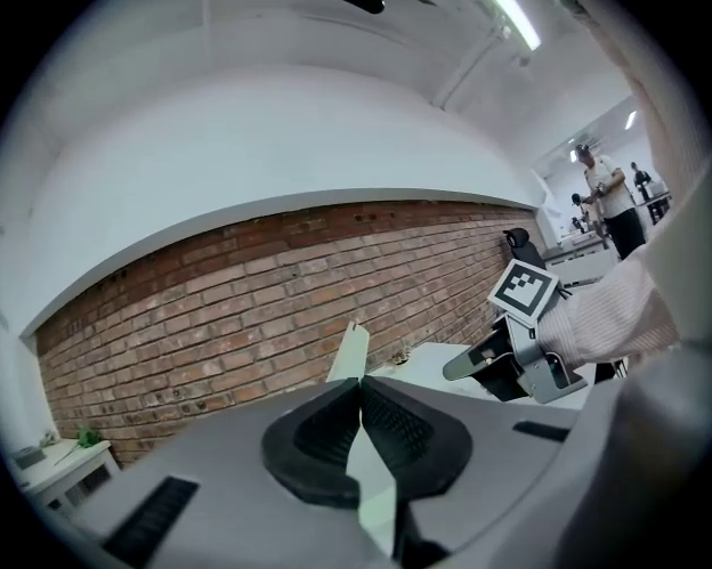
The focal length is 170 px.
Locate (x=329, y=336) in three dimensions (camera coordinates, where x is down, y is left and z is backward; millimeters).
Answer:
(188, 96, -596)

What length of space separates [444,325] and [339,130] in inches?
43.00

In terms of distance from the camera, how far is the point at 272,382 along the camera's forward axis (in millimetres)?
498

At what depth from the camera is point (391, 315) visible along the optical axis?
0.690m

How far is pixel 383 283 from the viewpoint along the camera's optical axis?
2.346ft

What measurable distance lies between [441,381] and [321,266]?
0.547m

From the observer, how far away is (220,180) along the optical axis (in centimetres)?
45.8

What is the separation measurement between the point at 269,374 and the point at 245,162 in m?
0.769

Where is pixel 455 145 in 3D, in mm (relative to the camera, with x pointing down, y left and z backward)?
(-1190, -841, -1109)

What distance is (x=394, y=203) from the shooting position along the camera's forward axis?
0.850 m

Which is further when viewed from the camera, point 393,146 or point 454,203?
point 454,203

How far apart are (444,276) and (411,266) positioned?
0.212m

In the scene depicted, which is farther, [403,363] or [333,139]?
[333,139]

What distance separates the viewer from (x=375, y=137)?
761 millimetres

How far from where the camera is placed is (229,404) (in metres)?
0.431

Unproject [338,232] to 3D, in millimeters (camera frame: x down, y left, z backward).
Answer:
(-222, 75, -708)

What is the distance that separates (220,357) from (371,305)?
1.903 ft

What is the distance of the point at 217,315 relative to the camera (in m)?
0.493

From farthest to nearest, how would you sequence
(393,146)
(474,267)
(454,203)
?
(454,203), (474,267), (393,146)

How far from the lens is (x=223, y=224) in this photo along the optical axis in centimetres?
51.4

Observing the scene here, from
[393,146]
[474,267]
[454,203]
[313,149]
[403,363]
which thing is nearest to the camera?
[403,363]

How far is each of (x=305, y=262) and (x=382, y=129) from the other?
91.6 centimetres

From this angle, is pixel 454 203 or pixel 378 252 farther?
pixel 454 203
